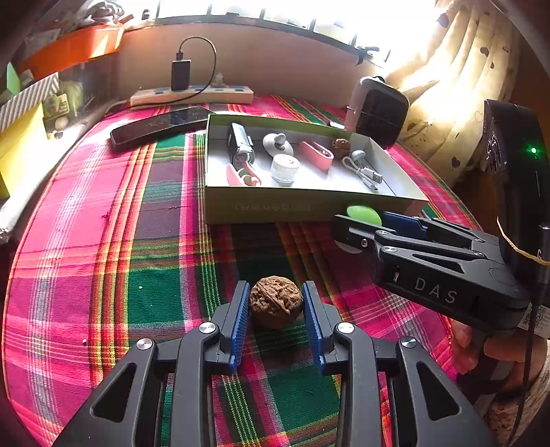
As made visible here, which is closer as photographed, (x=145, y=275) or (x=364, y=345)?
(x=364, y=345)

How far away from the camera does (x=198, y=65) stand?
0.386m

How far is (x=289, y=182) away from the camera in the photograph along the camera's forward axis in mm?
206

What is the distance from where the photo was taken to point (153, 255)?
0.127 meters

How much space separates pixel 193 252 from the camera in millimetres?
137

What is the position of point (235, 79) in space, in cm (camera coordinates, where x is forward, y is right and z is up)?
(44.3, -10.4, 40.7)

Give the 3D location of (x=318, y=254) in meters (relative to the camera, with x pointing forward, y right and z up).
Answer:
(0.159, 0.033, -0.016)

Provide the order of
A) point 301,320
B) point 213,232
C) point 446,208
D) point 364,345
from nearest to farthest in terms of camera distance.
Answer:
1. point 364,345
2. point 301,320
3. point 213,232
4. point 446,208

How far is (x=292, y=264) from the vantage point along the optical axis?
5.85 inches

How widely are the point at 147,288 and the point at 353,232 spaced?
0.136 meters

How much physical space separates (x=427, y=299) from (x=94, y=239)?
21.2 cm

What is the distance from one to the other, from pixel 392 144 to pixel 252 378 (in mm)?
427

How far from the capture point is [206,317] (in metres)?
0.111

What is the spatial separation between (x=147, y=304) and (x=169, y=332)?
0.074 ft

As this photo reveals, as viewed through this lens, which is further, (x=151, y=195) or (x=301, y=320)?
(x=151, y=195)

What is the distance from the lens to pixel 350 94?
0.521 m

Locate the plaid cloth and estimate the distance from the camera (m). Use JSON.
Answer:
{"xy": [102, 240], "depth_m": 0.122}

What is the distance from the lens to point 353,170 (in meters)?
0.257
